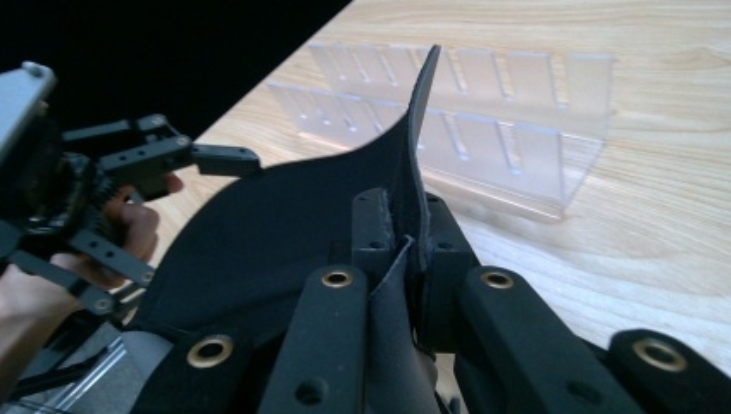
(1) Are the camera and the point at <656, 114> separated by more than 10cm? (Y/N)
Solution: Y
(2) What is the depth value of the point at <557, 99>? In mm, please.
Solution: ~259mm
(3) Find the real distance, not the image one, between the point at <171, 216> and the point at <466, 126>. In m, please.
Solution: ~0.351m
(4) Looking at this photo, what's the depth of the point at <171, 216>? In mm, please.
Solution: ~431mm
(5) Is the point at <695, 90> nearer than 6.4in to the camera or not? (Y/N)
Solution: N
